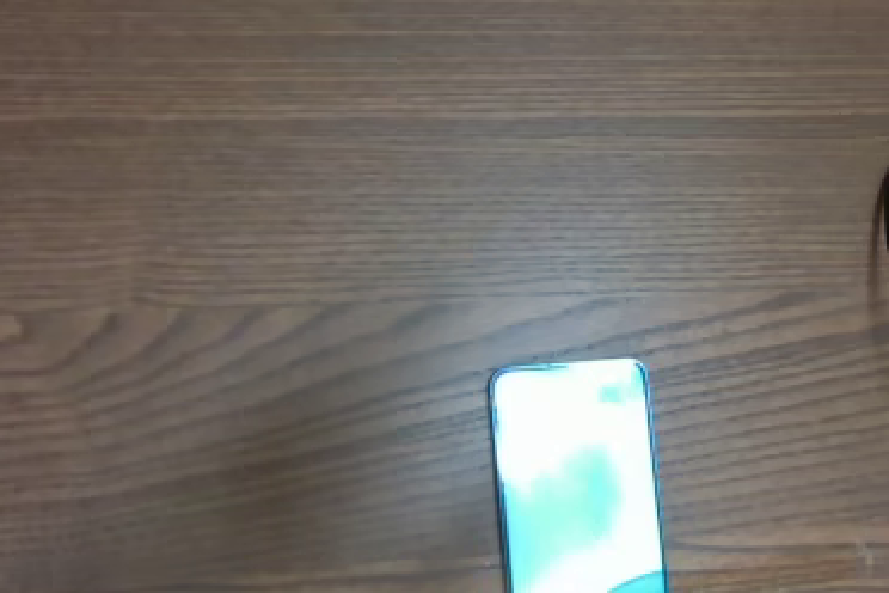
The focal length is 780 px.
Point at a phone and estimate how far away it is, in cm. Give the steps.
Location: (574, 433)
Edge pixels: (502, 542), (661, 526)
Apparent size = sqrt((661 - 502)^2 + (542 - 526)^2) = 160 px
True size ≈ 7.6 cm
Distance = focal length * true size / apparent size = 780 * 7.6 / 160 = 37.0 cm
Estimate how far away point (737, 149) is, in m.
0.405
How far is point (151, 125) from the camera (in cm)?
35.6
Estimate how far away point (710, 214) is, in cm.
39.9
